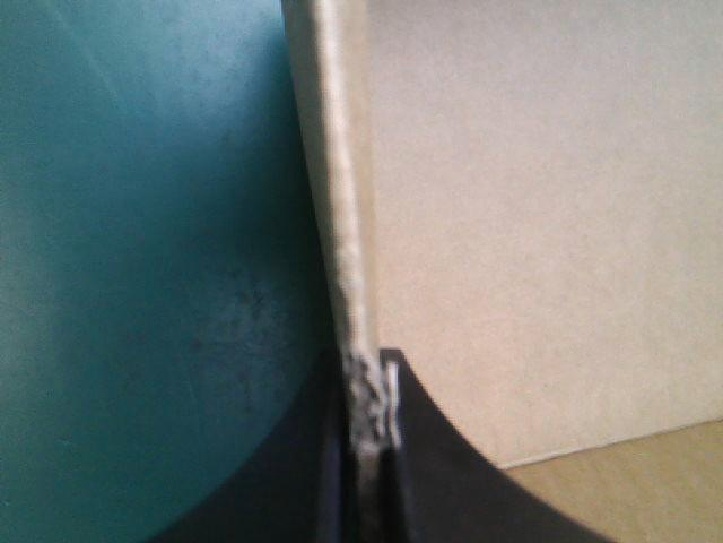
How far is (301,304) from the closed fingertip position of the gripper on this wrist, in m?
0.084

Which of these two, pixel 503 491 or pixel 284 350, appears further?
pixel 284 350

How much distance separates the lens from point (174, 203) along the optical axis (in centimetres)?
18.5

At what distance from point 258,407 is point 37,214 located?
9.8 cm

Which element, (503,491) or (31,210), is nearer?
(503,491)

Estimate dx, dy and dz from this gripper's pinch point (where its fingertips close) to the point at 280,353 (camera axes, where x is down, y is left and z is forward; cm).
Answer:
(0.8, 2.9, 8.2)

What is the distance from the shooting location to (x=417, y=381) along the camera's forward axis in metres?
0.101

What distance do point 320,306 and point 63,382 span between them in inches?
3.51

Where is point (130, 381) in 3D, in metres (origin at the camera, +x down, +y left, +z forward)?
(0.047, 0.077, 0.193)

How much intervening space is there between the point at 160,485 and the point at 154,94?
0.446ft

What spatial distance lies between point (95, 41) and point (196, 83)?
3.1cm

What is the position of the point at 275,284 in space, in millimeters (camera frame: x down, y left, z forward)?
(14, 29, 197)

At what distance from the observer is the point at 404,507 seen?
6.5 cm

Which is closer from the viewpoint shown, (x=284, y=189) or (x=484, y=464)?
(x=484, y=464)

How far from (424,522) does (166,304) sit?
0.148 meters

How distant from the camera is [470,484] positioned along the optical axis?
69 mm

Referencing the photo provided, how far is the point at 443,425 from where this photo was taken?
85 millimetres

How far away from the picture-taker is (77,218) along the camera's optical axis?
7.09 inches

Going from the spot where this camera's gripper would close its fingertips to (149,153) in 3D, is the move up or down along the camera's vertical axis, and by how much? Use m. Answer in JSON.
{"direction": "up", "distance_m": 0.061}

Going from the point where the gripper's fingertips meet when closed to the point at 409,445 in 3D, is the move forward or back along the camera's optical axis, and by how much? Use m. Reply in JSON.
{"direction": "back", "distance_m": 0.040}

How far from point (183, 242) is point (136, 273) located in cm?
1.8

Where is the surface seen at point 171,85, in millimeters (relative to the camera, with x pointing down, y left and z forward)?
(-50, 59, 178)

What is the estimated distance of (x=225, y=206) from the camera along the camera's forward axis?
189 millimetres

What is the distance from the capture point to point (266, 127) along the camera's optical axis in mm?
187

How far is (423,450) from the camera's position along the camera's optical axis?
0.078 m
